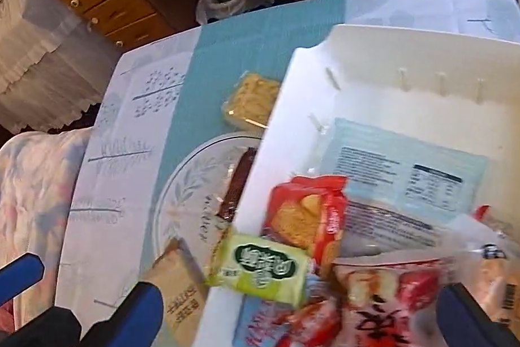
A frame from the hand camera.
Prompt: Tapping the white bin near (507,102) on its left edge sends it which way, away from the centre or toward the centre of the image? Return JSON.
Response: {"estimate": "away from the centre"}

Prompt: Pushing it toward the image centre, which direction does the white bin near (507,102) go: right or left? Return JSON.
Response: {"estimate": "left"}

